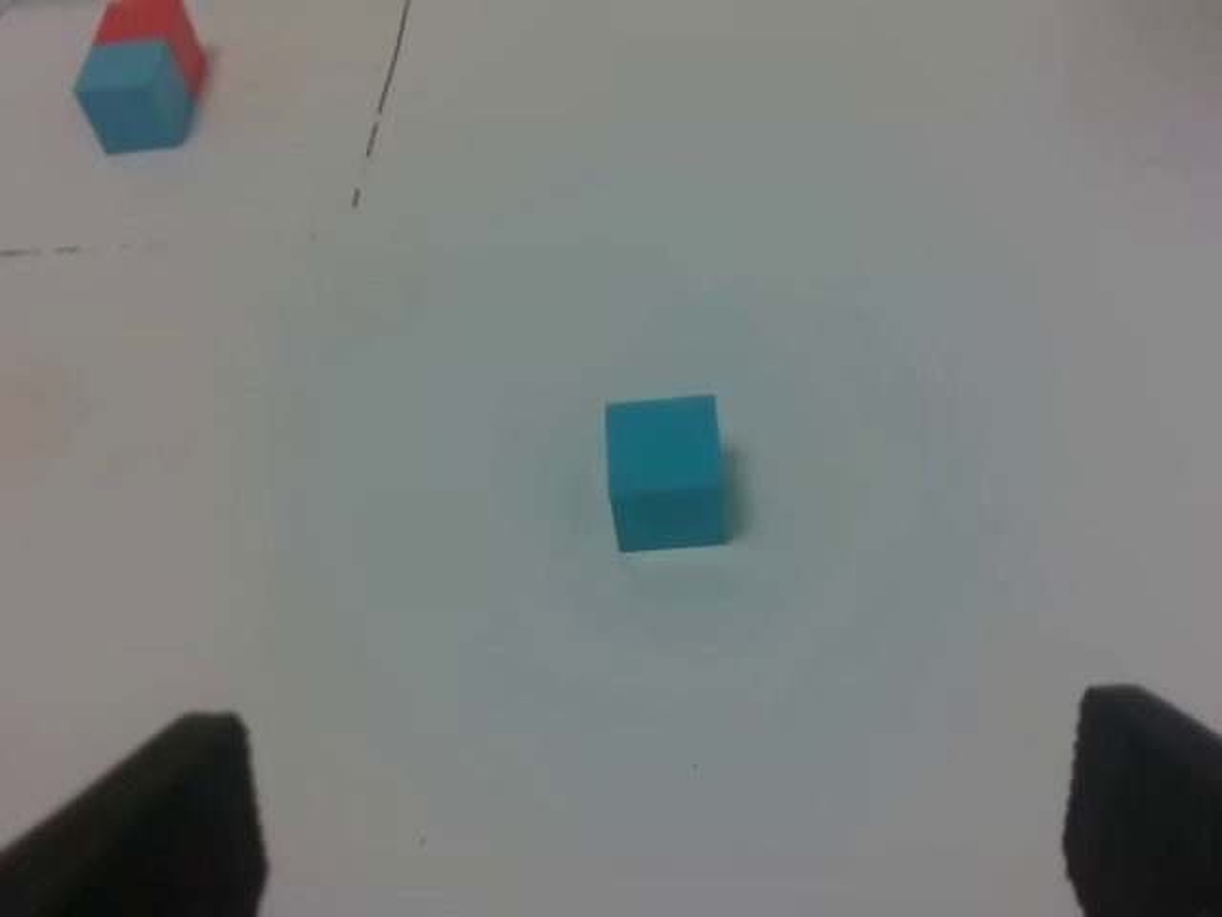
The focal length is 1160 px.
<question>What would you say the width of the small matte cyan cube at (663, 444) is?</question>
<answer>4.0cm</answer>
